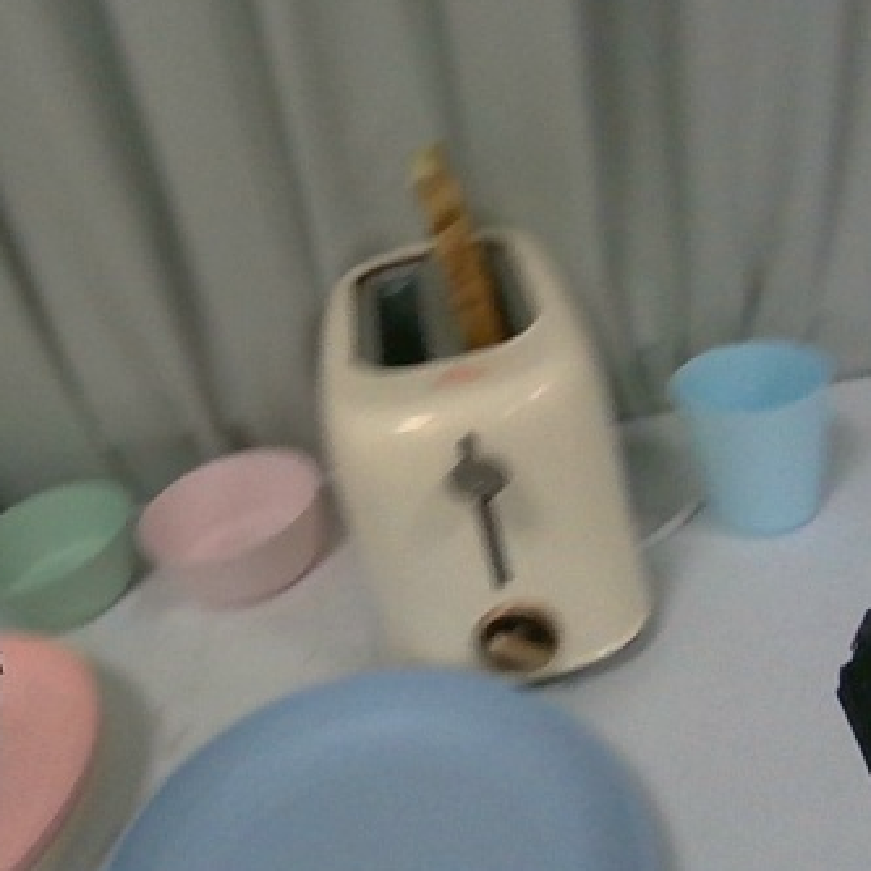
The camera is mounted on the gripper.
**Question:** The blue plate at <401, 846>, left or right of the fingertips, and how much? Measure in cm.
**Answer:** 3.6 to the right

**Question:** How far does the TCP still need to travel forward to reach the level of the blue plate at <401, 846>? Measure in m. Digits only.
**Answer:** 0.213

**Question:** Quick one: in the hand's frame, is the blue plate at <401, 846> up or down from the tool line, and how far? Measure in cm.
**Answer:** 30.9 down

